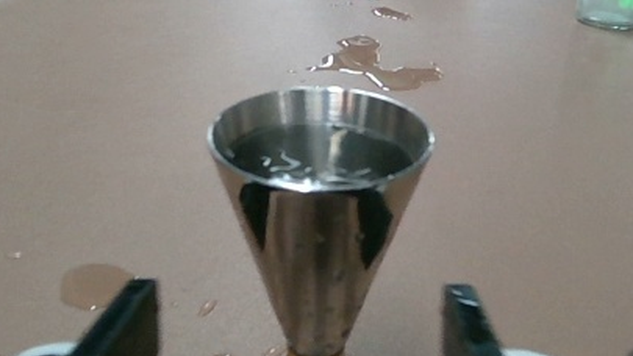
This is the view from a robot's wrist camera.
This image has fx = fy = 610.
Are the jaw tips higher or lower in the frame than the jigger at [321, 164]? Lower.
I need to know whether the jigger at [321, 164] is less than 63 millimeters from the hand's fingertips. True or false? True.
